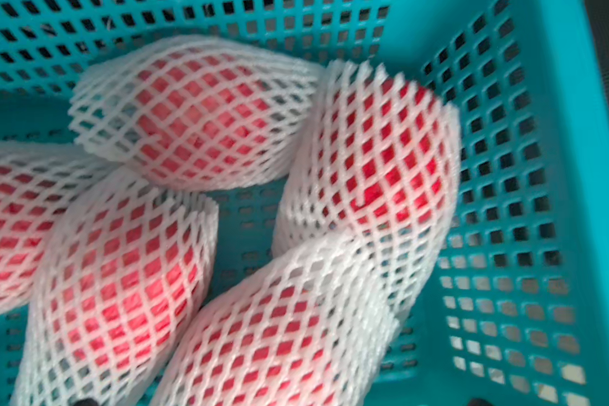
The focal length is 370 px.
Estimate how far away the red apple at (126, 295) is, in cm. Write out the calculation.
Actual size ≈ 5.7 cm
Edge pixels: (108, 240), (148, 362)
Apparent size = √((148 − 108)² + (362 − 240)²) = 128 px
Distance = focal length × actual size ÷ apparent size = 370 × 5.7 ÷ 128 = 16.5 cm
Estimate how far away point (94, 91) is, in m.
0.18
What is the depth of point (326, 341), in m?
0.16
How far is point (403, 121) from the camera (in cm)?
16.6
